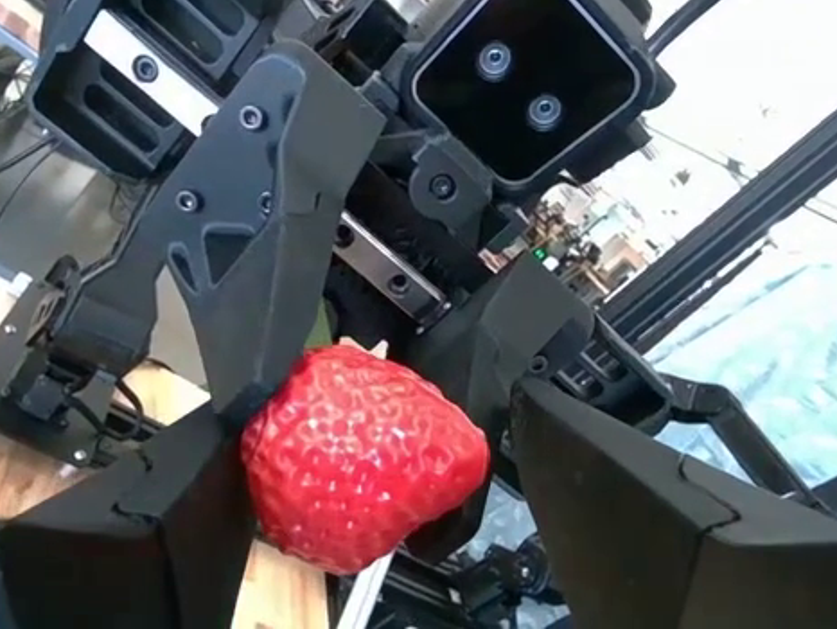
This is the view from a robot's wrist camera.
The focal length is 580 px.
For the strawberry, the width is 32 millimetres.
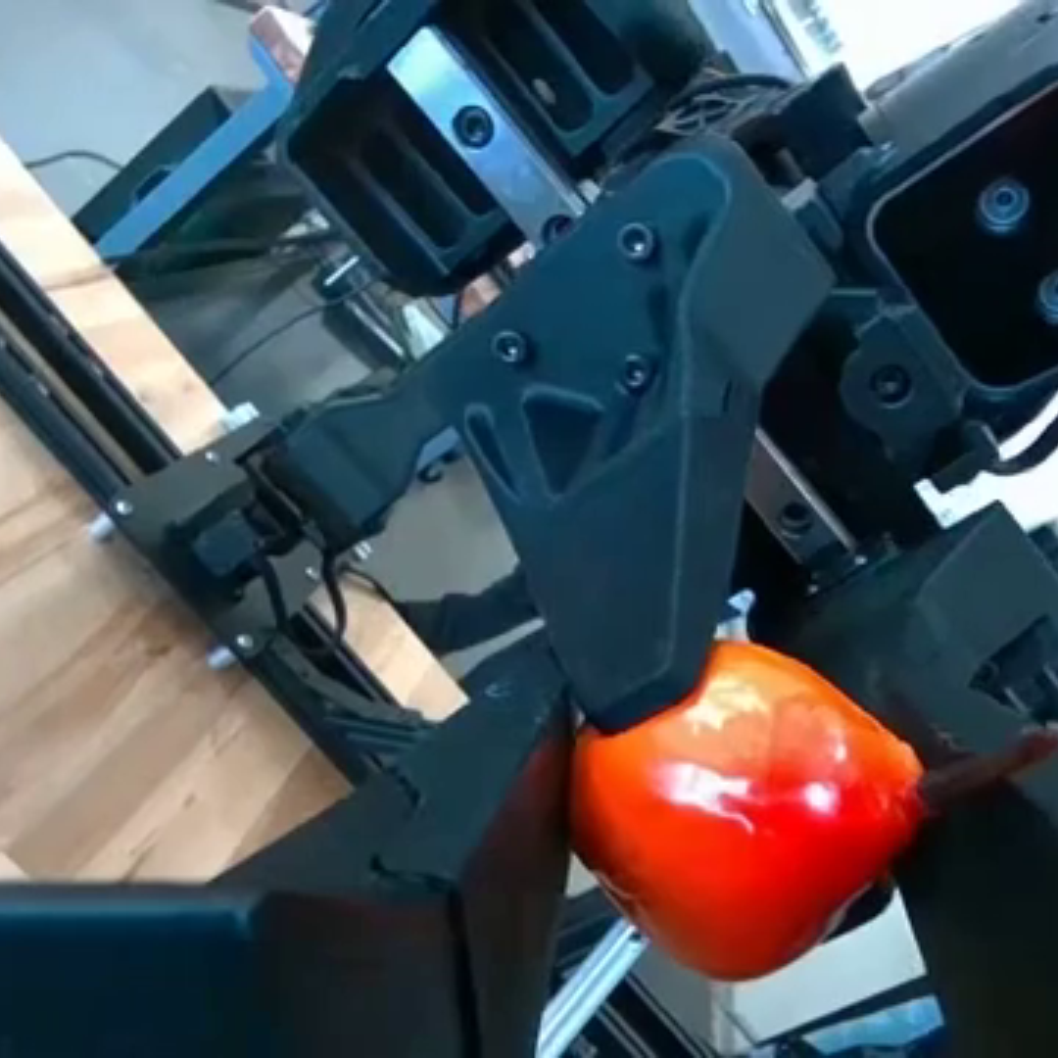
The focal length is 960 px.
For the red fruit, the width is 29 millimetres.
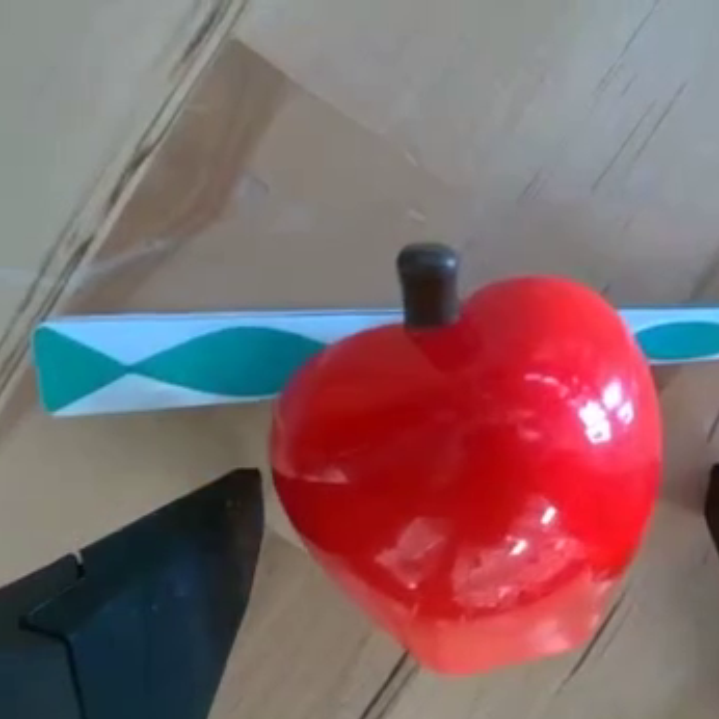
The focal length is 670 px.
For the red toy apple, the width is 50 millimetres.
